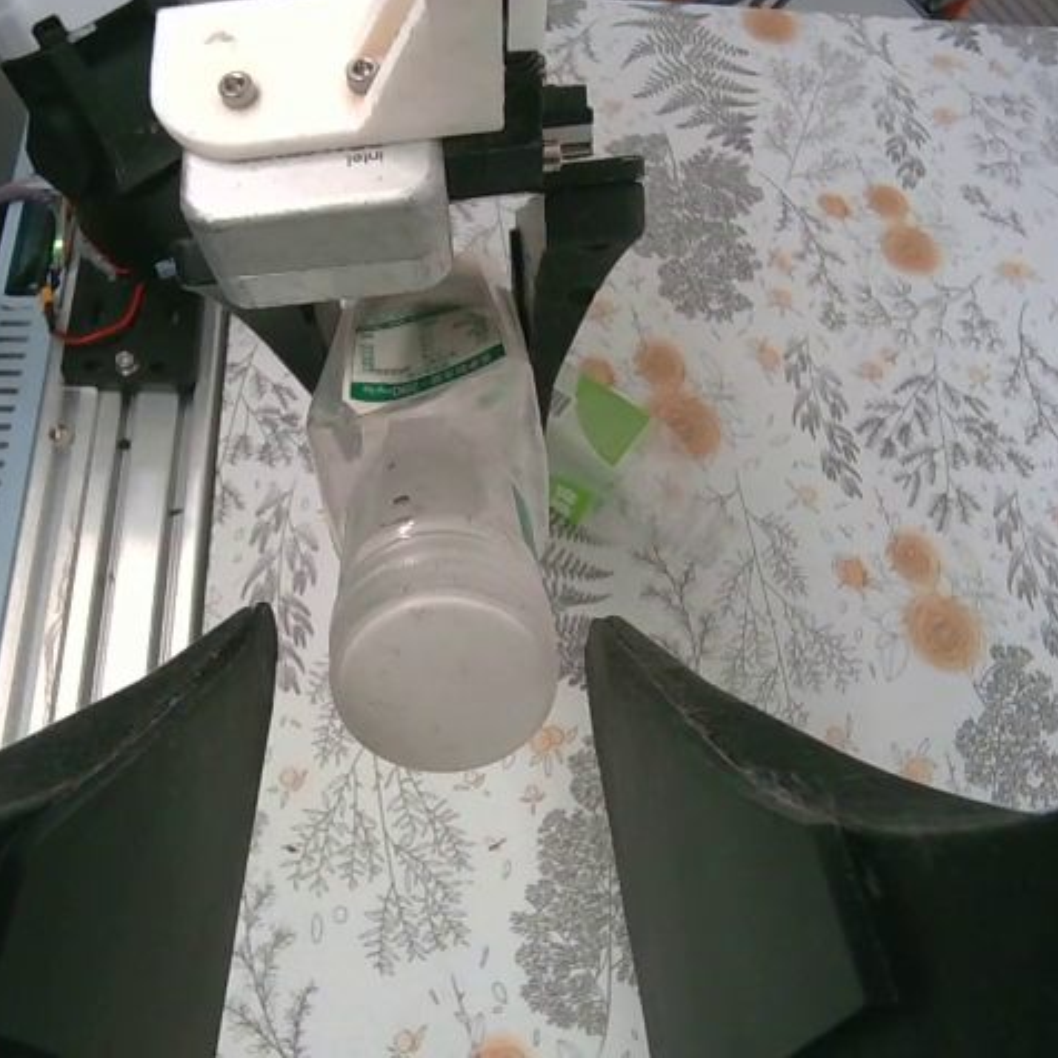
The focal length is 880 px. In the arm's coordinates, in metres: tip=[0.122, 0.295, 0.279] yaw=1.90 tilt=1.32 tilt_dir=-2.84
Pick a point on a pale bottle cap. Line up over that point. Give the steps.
Pale bottle cap: pixel (441, 683)
Spot straight below the gripper: (429, 633)
Offset right in the picture ≈ 0.002 m
Offset up in the picture ≈ -0.008 m
Picture right, in the arm's axes = (cos(yaw), sin(yaw)) = (cos(1.90), sin(1.90)) = (-0.323, 0.946)
Picture up, in the arm's axes = (-sin(yaw), cos(yaw)) = (-0.946, -0.323)
Move = offset right × picture right + offset up × picture up = 0.002 × (-0.323, 0.946) + (-0.008) × (-0.946, -0.323) = (0.007, 0.004) m
Goal = tip + move = (0.122, 0.295) + (0.007, 0.004) = (0.129, 0.299) m
Distance to move = √(0.007² + 0.004²) = 0.008 m
Lined up before moving (within 0.02 m)? 0.008 < 0.02, so yes
